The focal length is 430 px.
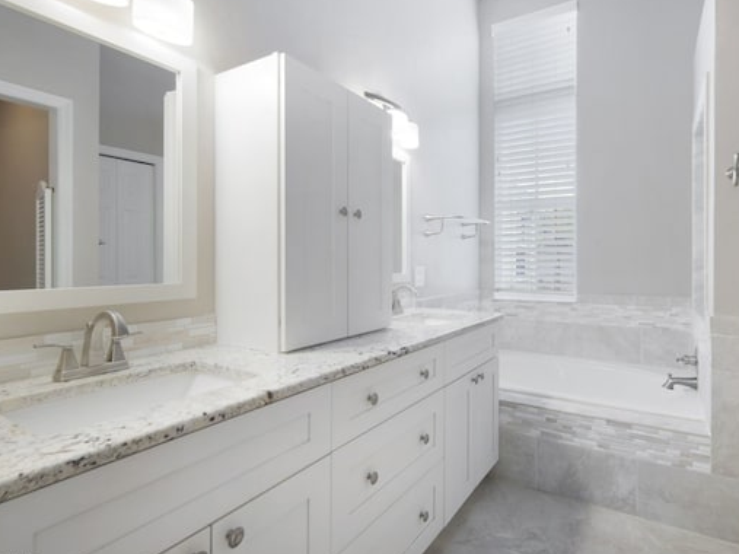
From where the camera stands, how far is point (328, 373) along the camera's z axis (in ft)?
3.68

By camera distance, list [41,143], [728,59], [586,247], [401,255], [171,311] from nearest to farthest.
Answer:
[41,143] < [171,311] < [728,59] < [401,255] < [586,247]

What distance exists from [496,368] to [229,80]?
5.66ft

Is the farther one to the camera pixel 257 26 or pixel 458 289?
pixel 458 289

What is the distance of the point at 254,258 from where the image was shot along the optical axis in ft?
4.64

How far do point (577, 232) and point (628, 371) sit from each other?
39.4 inches

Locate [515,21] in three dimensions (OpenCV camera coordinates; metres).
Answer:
(1.14, -2.00, 3.23)

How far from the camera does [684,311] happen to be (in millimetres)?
2602

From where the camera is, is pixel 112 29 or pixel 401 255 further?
pixel 401 255

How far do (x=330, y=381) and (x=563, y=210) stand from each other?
259cm

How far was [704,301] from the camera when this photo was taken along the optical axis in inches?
80.9

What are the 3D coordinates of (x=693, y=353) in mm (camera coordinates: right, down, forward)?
(2004, 474, 2512)

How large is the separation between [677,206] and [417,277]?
1.76 metres

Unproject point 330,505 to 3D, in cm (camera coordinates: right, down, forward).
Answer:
(-10, 59, 114)

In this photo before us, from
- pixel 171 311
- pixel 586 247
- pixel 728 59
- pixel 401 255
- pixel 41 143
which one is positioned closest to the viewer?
pixel 41 143

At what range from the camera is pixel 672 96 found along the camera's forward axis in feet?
8.56

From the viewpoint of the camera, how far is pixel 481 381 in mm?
1991

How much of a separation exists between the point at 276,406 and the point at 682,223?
2.81 metres

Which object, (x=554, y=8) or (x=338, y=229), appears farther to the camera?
(x=554, y=8)

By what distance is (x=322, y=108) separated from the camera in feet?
4.87

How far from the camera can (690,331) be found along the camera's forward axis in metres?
2.57

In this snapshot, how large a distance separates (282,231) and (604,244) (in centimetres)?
245

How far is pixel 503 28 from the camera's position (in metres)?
3.30
